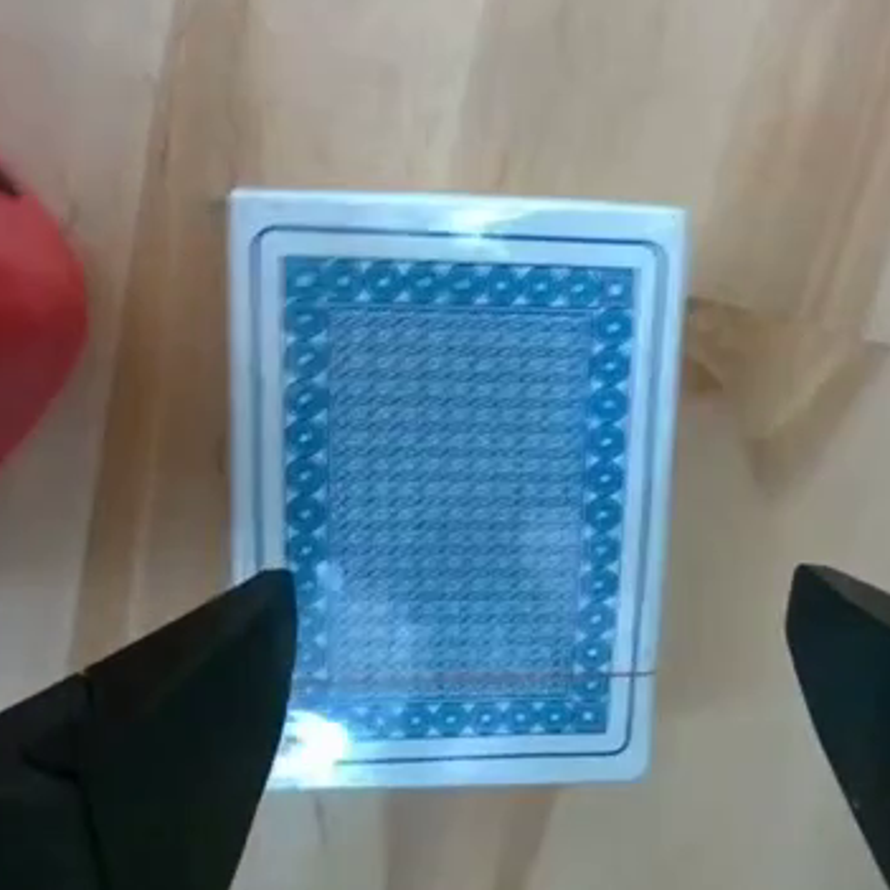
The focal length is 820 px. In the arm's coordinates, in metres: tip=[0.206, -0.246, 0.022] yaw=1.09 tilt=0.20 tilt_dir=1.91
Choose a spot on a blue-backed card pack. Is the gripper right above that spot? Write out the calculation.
Blue-backed card pack: at (457, 475)
Where the gripper would land: (525, 556)
Error right in the picture ≈ -0.011 m
Error up in the picture ≈ 0.014 m
Picture right, in the arm's axes = (cos(yaw), sin(yaw)) = (cos(1.09), sin(1.09)) = (0.462, 0.887)
Picture up, in the arm's axes = (-sin(yaw), cos(yaw)) = (-0.887, 0.462)
Move = error right × picture right + error up × picture up = -0.011 × (0.462, 0.887) + 0.014 × (-0.887, 0.462) = (-0.018, -0.003) m
Goal = tip + move = (0.206, -0.246) + (-0.018, -0.003) = (0.188, -0.249) m
Distance to move = √((-0.018)² + (-0.003)²) = 0.018 m
Lined up (within 0.02 m)? 0.018 < 0.02, so yes
